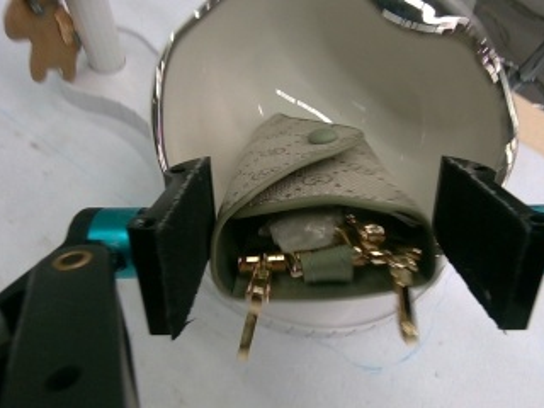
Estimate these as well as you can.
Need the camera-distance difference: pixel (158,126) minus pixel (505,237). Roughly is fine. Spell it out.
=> Six centimetres.
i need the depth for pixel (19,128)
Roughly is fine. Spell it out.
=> Twenty-one centimetres.
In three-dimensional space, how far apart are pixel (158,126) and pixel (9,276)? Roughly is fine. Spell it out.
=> Eleven centimetres.
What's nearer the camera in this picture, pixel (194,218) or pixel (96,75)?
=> Pixel (194,218).
